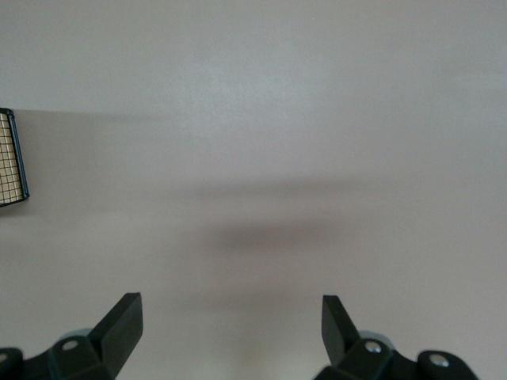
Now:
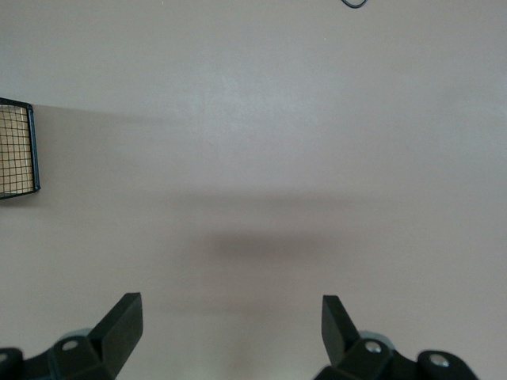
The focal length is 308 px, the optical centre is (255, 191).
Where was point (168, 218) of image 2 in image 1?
[163, 217]
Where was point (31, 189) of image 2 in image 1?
[19, 197]
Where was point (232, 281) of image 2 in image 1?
[233, 277]
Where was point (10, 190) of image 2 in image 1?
out of view
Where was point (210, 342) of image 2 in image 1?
[215, 339]
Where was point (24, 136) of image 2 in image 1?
[7, 143]
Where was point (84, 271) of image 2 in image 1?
[82, 277]
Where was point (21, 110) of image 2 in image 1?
[1, 116]
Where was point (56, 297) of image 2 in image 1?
[56, 304]
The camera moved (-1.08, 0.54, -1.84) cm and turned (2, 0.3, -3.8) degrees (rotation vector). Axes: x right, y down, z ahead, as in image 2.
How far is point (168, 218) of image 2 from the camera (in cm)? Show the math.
In image 1: (163, 217)
Lens distortion: small
Without the rotation = (163, 217) rotated by (-2, -0.3, 3.8) degrees = (159, 222)
Parallax in x = 159 − 168 = -9 px, too small to triangulate
Depth by eye ≈ 56.6 cm
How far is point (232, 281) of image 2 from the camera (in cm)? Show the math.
In image 1: (233, 277)
Lens distortion: small
Without the rotation = (233, 277) rotated by (-2, -0.3, 3.8) degrees = (225, 287)
Parallax in x = 225 − 232 = -7 px, too small to triangulate
Depth by eye ≈ 58.6 cm
